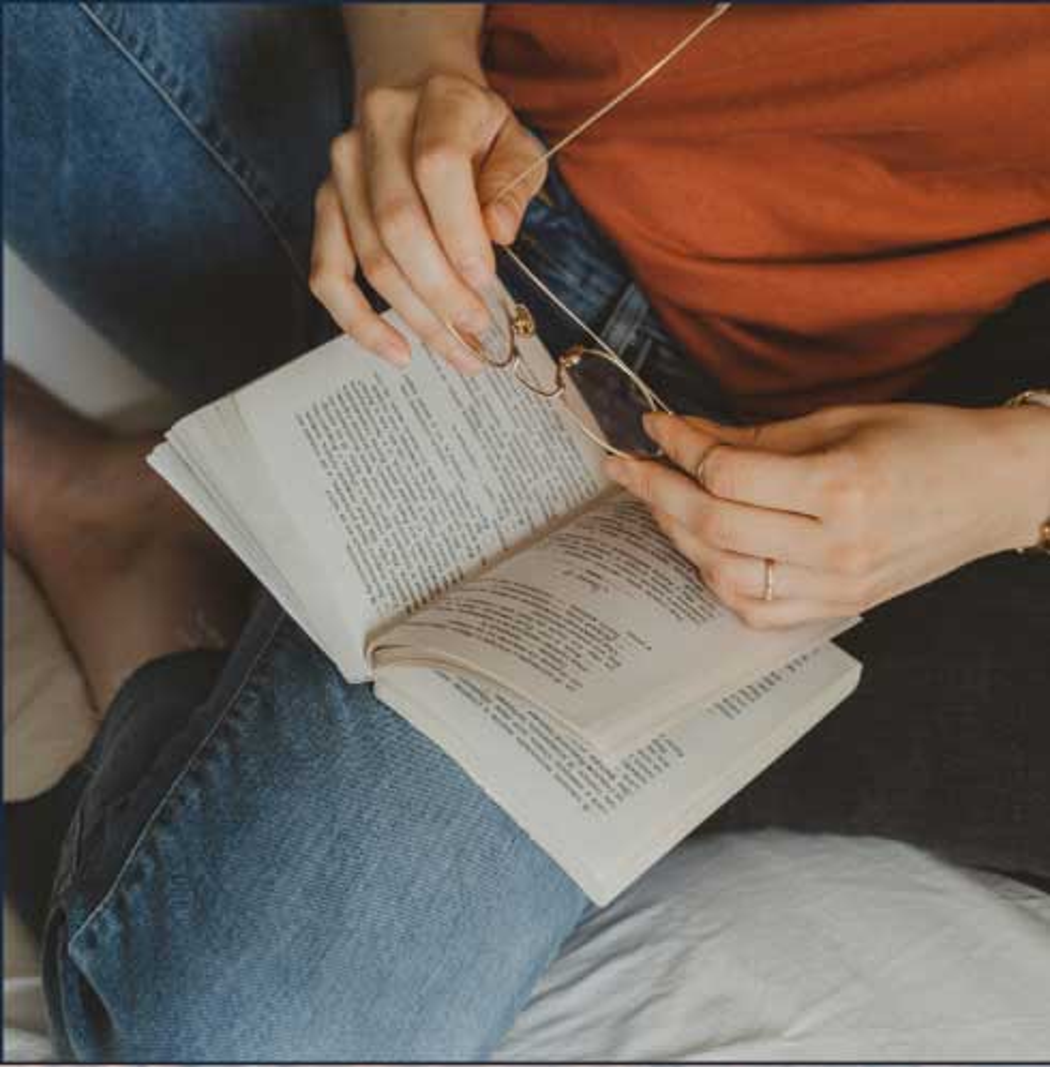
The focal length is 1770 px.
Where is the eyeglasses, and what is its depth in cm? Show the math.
Position in the image: (568, 371)
Opposite edges: (483, 292), (658, 451)
Size in the image = sqrt((658 - 483)**2 + (451 - 292)**2) = 236 px
Actual size ~ 9.7 cm
Depth = focal length * actual size / size in the image = 1770 * 9.7 / 236 = 72.8 cm
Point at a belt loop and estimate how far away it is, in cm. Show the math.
Position in the image: (624, 320)
Opposite edges: (613, 350), (637, 288)
Size in the image = sqrt((637 - 613)**2 + (350 - 288)**2) = 66 px
Actual size ~ 2.9 cm
Depth = focal length * actual size / size in the image = 1770 * 2.9 / 66 = 77.8 cm
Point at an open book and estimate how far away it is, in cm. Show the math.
Position in the image: (504, 596)
Opposite edges: (228, 397), (748, 776)
Size in the image = sqrt((748 - 228)**2 + (776 - 397)**2) = 643 px
Actual size ~ 23.5 cm
Depth = focal length * actual size / size in the image = 1770 * 23.5 / 643 = 64.7 cm
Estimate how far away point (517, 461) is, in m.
0.69
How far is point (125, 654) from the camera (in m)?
0.90
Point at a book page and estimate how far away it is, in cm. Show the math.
Position in the image: (631, 787)
Opposite edges: (416, 727), (853, 684)
Size in the image = sqrt((853 - 416)**2 + (727 - 684)**2) = 439 px
Actual size ~ 15.5 cm
Depth = focal length * actual size / size in the image = 1770 * 15.5 / 439 = 62.5 cm
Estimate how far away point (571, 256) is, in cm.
76.0
